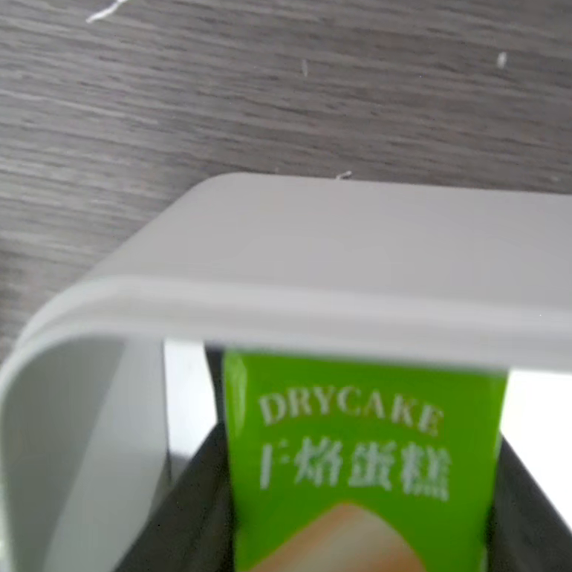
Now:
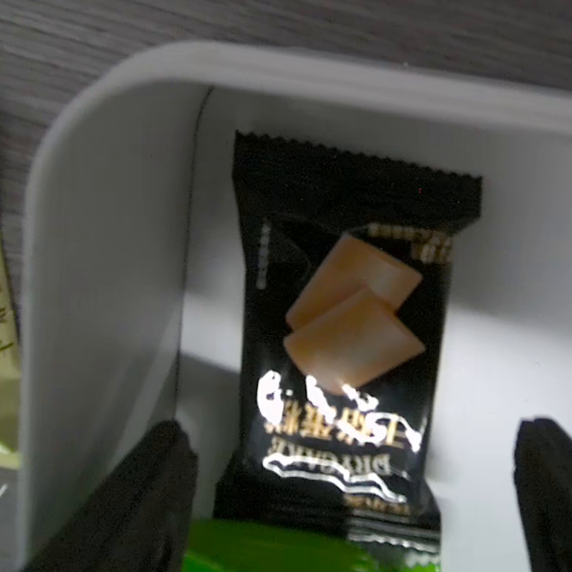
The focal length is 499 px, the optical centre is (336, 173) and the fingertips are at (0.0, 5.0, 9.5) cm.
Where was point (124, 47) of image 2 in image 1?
[83, 182]
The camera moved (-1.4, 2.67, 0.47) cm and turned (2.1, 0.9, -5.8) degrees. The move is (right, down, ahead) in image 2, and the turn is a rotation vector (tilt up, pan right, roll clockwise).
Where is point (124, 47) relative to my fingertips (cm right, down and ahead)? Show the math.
Same point in image 1: (83, 182)
Lens distortion: small
Corrected for the turn = (83, 182) rotated by (-2.1, -0.9, 5.8) degrees = (72, 174)
Disparity in y = 174 − 47 = 127 px
Pixels from centre = 174 − 173 = 1 px
Depth = (focal length × move down − pixels from centre × move ahead) ÷ disparity = (499 × 2.67 − 1 × 0.47) ÷ 127 = (1332.33 − 0.47) ÷ 127 = 1331.86 ÷ 127 = 10.5 cm
Right of the camera ≈ -4.5 cm
Down from the camera ≈ -2.5 cm
From the fingertips = (right, down, depth) − fingertips = (-4.5, -2.5, 10.5) − (0.0, 5.0, 9.5) = (-4.5, -7.5, 1.0) cm
Would the fingertips close on that exact spot? no
